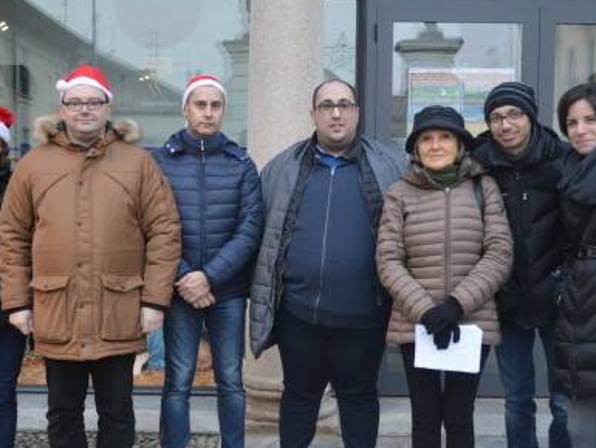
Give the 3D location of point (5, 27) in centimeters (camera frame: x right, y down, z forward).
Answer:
(-204, -137, 651)

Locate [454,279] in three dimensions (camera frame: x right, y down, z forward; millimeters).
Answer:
(619, 222, 3711)

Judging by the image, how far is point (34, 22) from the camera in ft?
21.3

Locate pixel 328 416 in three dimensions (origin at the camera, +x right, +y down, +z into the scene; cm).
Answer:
(18, 114, 549)

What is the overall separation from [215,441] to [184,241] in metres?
1.62

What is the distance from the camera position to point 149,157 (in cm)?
401

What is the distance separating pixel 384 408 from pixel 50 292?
289 cm

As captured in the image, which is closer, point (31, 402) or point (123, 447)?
point (123, 447)

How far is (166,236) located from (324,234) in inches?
26.6

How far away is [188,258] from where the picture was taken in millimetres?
4165

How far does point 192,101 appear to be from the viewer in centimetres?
415

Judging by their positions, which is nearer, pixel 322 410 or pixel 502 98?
pixel 502 98

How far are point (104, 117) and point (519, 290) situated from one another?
1891 millimetres

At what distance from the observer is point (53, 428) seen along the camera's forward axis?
3930 millimetres

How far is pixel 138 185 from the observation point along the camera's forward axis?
3.89 metres

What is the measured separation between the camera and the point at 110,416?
13.0 feet

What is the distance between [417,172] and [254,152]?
5.79 ft

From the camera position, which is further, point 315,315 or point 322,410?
point 322,410

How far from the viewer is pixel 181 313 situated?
167 inches

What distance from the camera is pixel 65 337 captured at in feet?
12.3

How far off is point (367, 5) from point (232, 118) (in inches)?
45.5
